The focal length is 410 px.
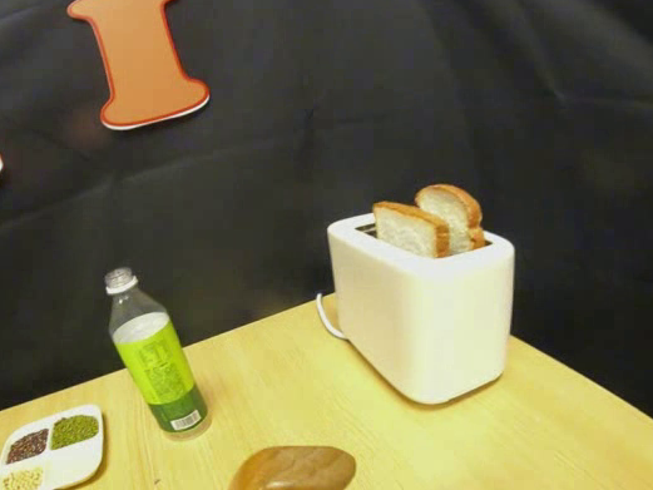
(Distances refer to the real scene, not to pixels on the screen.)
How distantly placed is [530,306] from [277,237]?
1.692 ft

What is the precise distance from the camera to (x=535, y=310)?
0.714 meters

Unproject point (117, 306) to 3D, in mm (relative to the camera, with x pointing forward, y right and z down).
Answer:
(337, -197, 61)

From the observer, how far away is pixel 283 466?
97mm

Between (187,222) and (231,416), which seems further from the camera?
(187,222)

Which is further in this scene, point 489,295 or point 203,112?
point 203,112

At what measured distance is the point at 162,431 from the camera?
38.1 centimetres

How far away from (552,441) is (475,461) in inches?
3.13

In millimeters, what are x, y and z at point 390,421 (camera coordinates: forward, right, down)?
(353, 70, 189)

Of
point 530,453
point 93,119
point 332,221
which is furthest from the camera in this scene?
point 332,221

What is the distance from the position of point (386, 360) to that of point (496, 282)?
148 millimetres

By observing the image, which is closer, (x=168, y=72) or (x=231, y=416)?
(x=231, y=416)

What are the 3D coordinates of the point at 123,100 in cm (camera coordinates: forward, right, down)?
(50.4, -27.5, -25.9)

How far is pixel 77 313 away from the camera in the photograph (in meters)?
0.520

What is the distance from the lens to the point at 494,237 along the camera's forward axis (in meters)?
0.354

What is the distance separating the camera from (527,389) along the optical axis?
1.177 ft

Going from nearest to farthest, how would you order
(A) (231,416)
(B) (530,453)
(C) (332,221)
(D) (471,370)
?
(B) (530,453) < (D) (471,370) < (A) (231,416) < (C) (332,221)

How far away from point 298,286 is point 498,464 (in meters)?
0.483

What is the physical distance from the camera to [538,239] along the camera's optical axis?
0.683 meters

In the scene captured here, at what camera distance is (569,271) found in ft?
2.108

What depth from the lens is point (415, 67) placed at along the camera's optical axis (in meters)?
0.704

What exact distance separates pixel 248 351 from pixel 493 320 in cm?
34.9

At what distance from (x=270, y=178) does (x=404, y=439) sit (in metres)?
0.472
